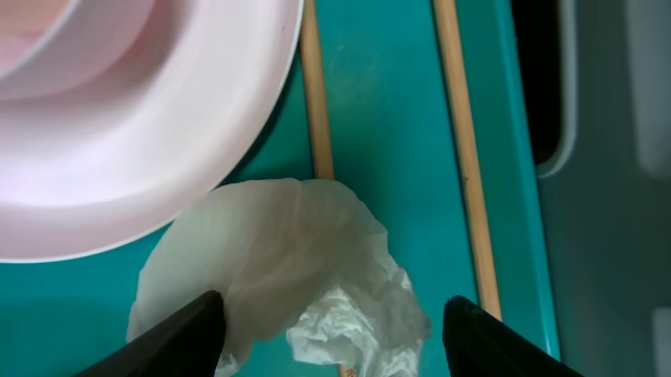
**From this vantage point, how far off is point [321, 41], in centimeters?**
About 12.6 centimeters.

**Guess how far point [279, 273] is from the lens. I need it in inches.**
About 3.9 inches.

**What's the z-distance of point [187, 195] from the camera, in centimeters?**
About 11.3 centimeters.

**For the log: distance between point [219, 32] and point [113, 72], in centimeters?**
About 4.1 centimeters.

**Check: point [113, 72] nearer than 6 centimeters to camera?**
No.

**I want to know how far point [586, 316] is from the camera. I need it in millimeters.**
About 115 millimeters.

